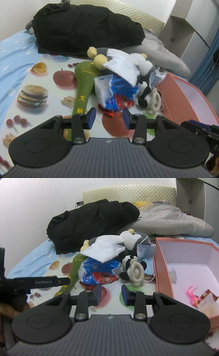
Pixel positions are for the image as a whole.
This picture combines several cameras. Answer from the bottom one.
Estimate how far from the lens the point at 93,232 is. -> 0.561 m
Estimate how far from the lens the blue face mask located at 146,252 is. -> 0.422 m
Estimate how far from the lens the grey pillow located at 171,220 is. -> 0.573 m
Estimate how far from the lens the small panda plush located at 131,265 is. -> 0.332 m
